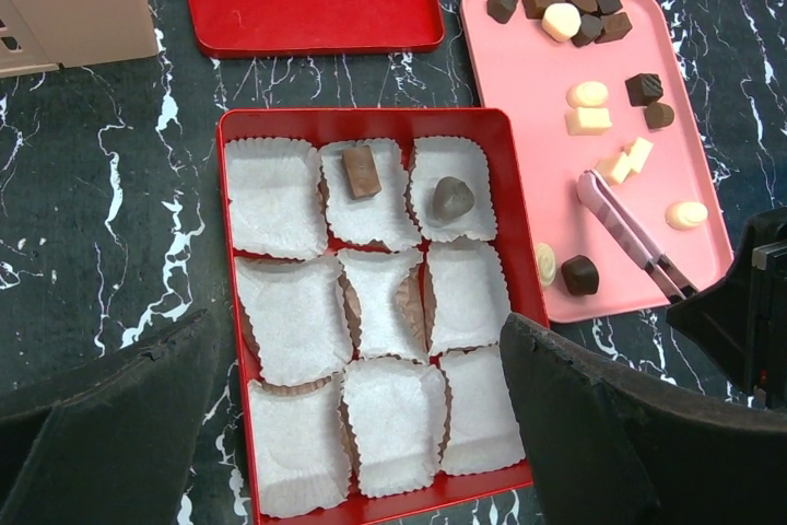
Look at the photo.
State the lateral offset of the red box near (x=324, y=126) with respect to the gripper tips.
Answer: left 1 inch
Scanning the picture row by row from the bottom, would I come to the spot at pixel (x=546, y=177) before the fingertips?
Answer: no
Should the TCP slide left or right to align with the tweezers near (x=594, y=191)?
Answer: right
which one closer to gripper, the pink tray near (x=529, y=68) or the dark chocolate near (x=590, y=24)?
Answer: the pink tray
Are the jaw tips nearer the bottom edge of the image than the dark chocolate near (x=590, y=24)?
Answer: yes
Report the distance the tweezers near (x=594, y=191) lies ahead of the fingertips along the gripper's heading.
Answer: 8 inches
